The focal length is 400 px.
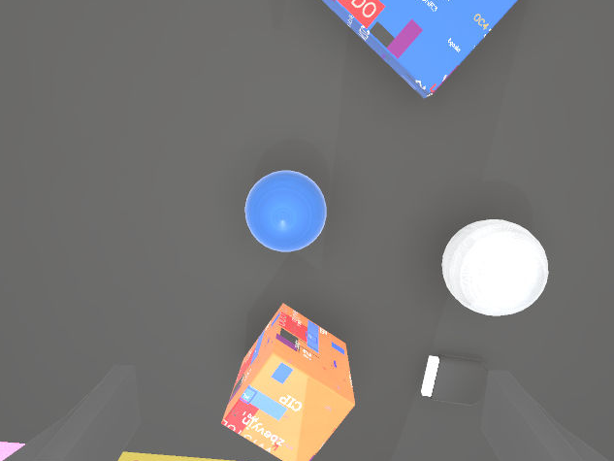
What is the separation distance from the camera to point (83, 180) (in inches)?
12.02

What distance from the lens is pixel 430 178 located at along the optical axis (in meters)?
0.300

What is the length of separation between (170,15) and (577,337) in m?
0.398

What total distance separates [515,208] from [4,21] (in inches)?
15.70

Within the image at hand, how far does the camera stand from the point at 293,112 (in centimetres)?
29.2

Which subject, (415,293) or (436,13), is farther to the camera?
(415,293)

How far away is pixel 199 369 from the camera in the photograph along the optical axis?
1.098 feet

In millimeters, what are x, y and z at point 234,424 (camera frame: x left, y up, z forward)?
(46, -123, 251)

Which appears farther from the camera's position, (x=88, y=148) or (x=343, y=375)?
(x=88, y=148)

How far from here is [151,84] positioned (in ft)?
0.953

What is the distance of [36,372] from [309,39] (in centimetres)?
35.1

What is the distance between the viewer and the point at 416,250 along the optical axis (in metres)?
0.311

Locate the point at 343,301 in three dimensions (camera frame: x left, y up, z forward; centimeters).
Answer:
(-3.0, -5.7, 32.0)

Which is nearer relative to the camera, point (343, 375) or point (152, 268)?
point (343, 375)

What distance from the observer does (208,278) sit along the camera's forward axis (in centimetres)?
31.9

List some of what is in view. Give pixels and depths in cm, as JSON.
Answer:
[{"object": "box", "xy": [291, 388], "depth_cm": 24.5}, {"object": "ball", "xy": [285, 211], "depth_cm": 25.0}]

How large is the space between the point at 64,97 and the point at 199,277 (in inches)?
6.55

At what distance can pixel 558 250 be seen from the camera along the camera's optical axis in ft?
1.012
